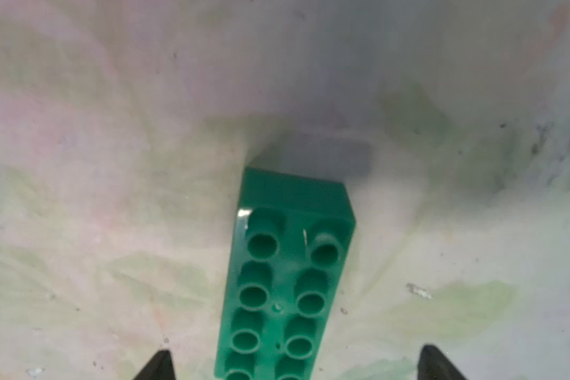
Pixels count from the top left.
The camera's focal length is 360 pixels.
Query: Checking: how far is the green brick seen at column 289, row 285 from my camera right now?
Result: 9.8 cm
Query: the move, not forward, that aims the claw at the green brick seen at column 289, row 285?
Result: left 0.0 cm, then up 1.5 cm
